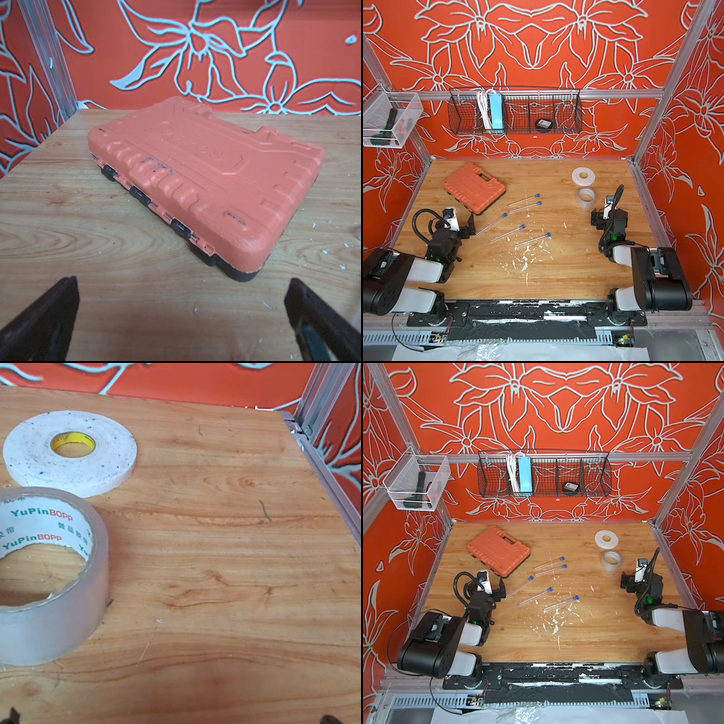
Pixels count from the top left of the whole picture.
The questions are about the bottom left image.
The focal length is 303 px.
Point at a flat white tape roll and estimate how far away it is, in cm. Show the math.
Pixel: (26, 452)
Edges: (5, 439), (134, 464)
Apparent span = √((134 - 5)² + (464 - 439)²) = 131 px
Real span ≈ 12.7 cm
Depth = focal length · real span / apparent span = 303 · 12.7 / 131 = 29.4 cm
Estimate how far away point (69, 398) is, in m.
0.379
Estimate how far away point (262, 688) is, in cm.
18.8
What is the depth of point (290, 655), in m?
0.205
